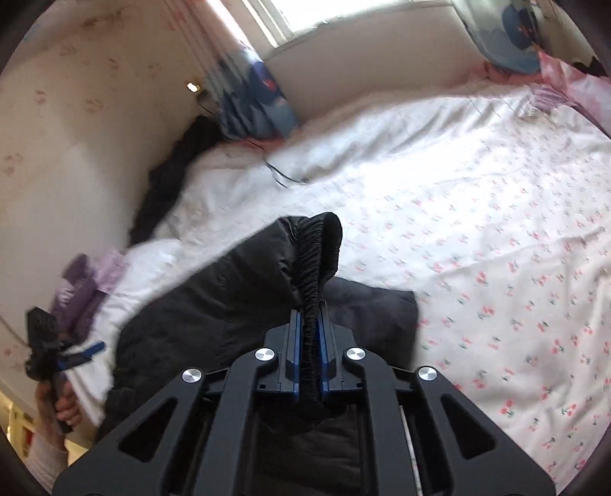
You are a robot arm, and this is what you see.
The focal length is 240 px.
Checking the spot at (409, 389) against the spot at (156, 211), the one with less depth is the spot at (409, 389).
The spot at (460, 78) is at a depth of 63 cm.
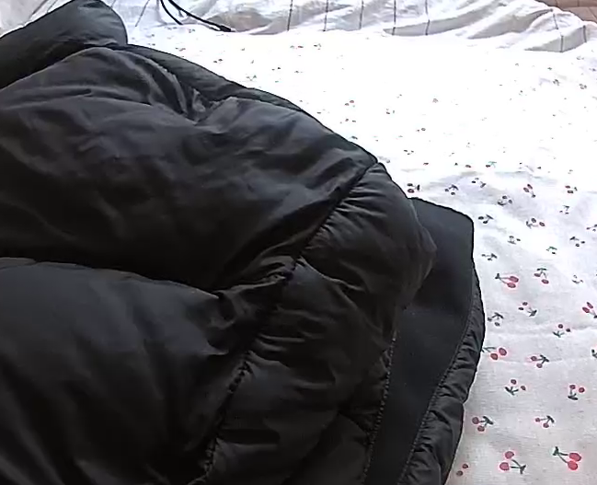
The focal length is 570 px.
Checking the spot at (86, 466) against the spot at (565, 435), the one with less depth is the spot at (86, 466).
The spot at (201, 101) is at a depth of 33 cm.
